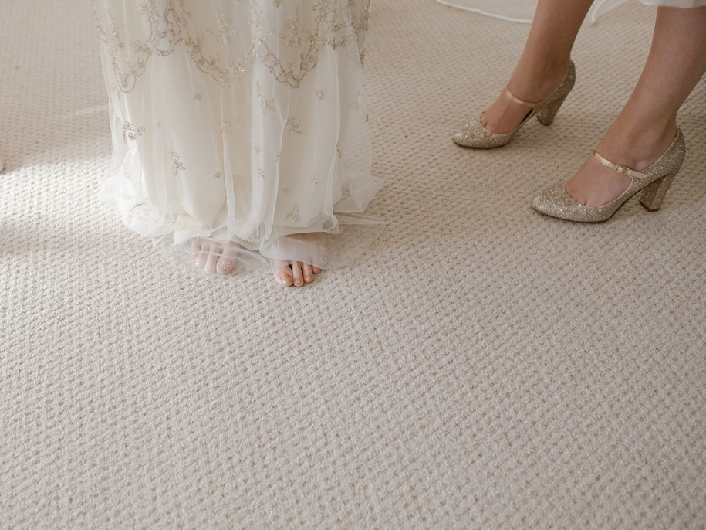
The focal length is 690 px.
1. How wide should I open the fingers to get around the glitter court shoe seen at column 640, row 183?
Somewhere near 0.086 meters.
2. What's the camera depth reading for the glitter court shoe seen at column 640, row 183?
The glitter court shoe seen at column 640, row 183 sits about 0.983 meters away.
